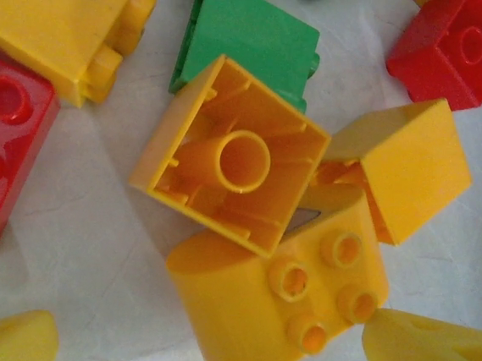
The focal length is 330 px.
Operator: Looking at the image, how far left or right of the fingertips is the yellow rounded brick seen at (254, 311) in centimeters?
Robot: right 1.1
